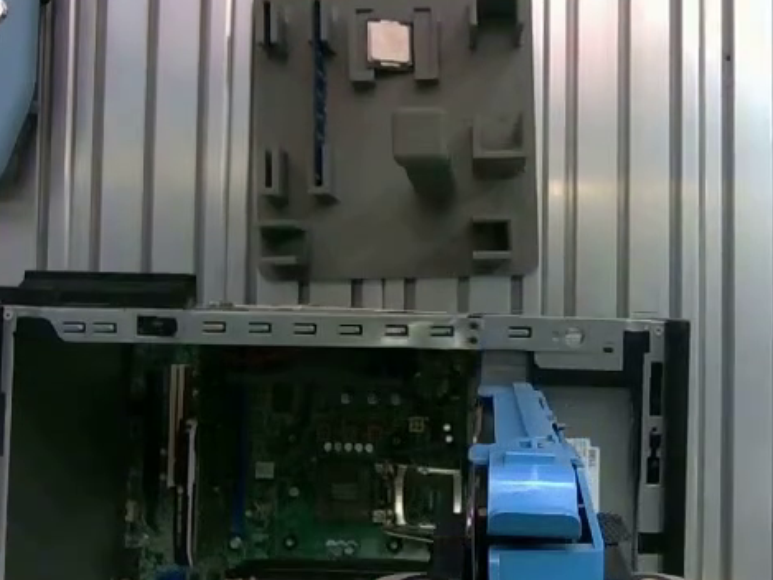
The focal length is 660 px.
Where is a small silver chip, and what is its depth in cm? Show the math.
Pixel: (389, 38)
Edge pixels: (388, 20), (388, 68)
Span in pixels = 68 − 20 = 48 px
Actual span ≈ 3.5 cm
Depth = focal length × actual span ÷ span in pixels = 660 × 3.5 ÷ 48 = 48.1 cm
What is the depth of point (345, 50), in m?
0.488
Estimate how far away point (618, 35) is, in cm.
50.2
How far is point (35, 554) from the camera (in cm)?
35.5
